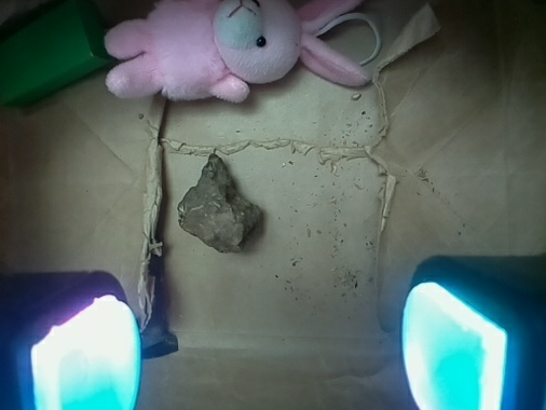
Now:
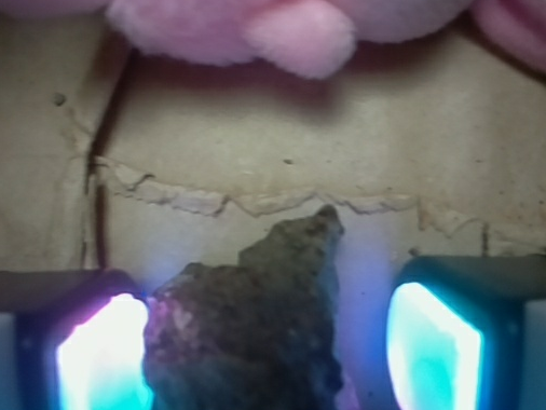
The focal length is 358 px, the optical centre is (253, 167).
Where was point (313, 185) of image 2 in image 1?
[248, 139]
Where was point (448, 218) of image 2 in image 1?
[302, 147]
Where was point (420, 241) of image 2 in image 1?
[292, 157]
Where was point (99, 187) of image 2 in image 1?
[163, 149]
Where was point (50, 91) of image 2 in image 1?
[136, 112]
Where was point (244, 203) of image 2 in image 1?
[222, 150]
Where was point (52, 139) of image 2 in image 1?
[142, 133]
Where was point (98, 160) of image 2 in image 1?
[162, 140]
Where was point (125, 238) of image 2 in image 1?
[178, 169]
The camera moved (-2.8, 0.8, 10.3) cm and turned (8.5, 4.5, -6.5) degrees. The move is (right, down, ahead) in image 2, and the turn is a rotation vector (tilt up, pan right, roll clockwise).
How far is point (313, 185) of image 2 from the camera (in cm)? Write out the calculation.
In image 1: (248, 139)
Lens distortion: small
Corrected for the turn = (248, 139) rotated by (-8.5, -4.5, 6.5) degrees = (220, 190)
Parallax in x = 220 − 313 = -93 px
Pixels from centre = 220 − 253 = -33 px
Depth = (focal length × move right − pixels from centre × move ahead) ÷ parallax = (358 × (-2.8) − (-33) × 10.3) ÷ (-93) = (-1002.4 − (-339.9)) ÷ (-93) = -662.5 ÷ (-93) = 7.1 cm
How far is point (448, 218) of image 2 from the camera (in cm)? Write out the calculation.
In image 1: (302, 147)
Lens distortion: small
Corrected for the turn = (302, 147) rotated by (-8.5, -4.5, 6.5) degrees = (273, 204)
Parallax in x = 273 − 448 = -175 px
Pixels from centre = 273 − 253 = 20 px
Depth = (focal length × move right − pixels from centre × move ahead) ÷ parallax = (358 × (-2.8) − 20 × 10.3) ÷ (-175) = (-1002.4 − 206) ÷ (-175) = -1208.4 ÷ (-175) = 6.9 cm
